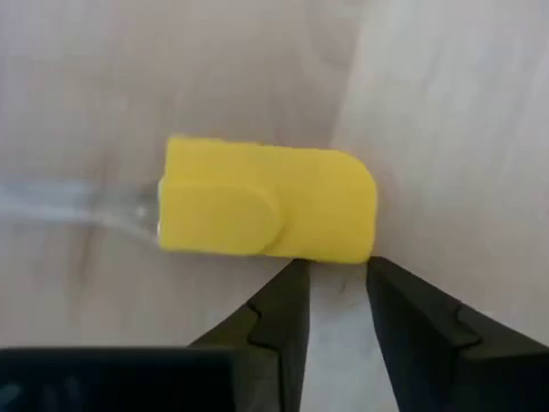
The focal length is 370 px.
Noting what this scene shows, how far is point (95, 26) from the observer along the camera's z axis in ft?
0.35

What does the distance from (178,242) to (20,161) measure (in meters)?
0.06

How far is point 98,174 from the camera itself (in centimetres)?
11.5

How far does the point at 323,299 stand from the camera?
0.11 m

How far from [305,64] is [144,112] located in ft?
0.16

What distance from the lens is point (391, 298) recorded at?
0.08 metres

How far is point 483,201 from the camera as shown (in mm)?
108

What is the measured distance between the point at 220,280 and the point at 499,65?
10.6 centimetres

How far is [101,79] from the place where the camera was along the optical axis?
0.358 ft

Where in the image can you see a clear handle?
(38, 200)

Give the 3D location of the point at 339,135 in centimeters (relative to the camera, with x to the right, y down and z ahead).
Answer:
(1.9, -2.1, 10.9)

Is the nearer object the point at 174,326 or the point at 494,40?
the point at 494,40

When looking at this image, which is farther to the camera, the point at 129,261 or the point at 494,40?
the point at 129,261

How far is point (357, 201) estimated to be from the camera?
0.09 m

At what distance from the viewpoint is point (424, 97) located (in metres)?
0.10

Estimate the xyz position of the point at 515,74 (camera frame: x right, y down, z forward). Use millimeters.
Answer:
(69, -38, 100)
